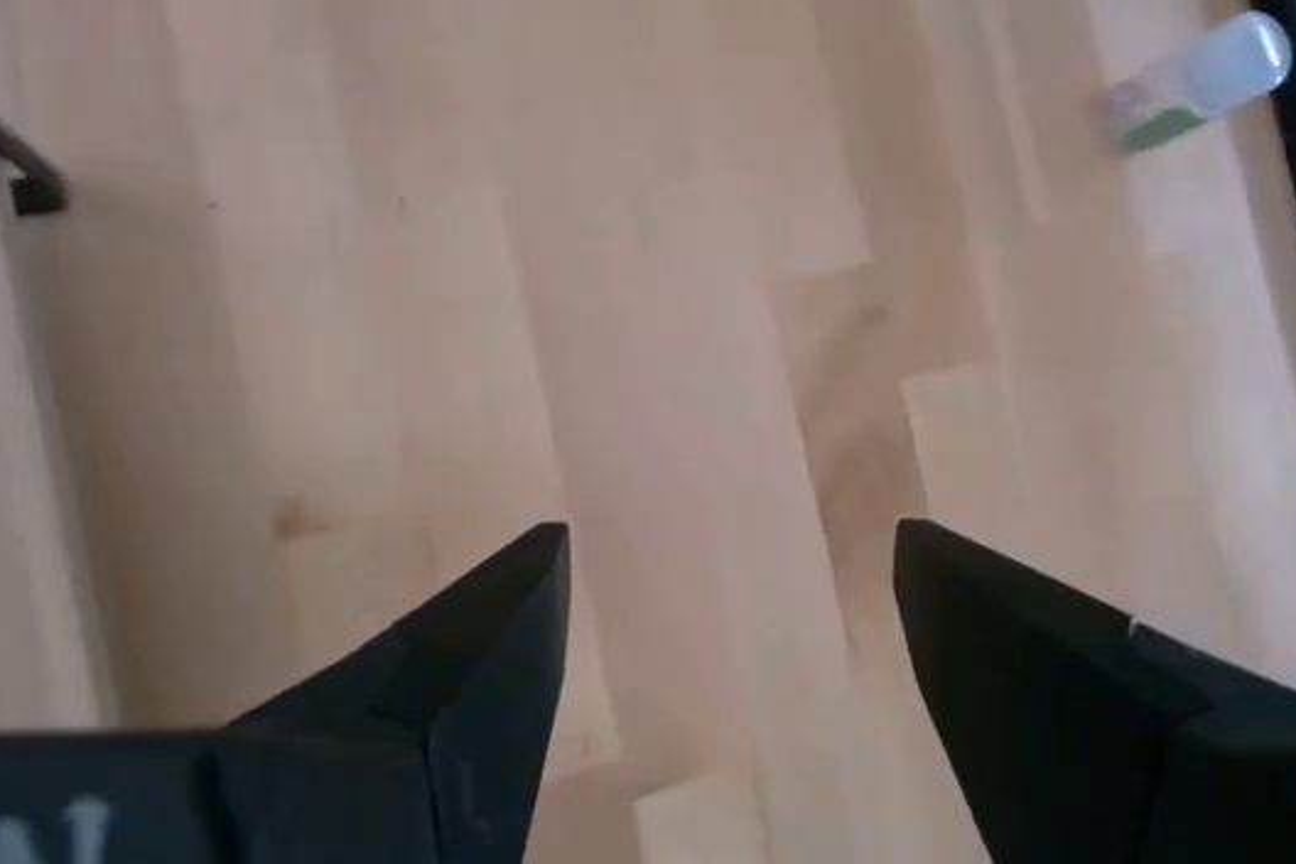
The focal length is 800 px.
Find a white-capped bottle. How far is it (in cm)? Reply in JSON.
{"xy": [1199, 82], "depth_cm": 31.8}
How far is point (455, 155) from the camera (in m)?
0.28
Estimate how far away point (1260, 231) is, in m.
0.38
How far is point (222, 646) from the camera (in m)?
0.25
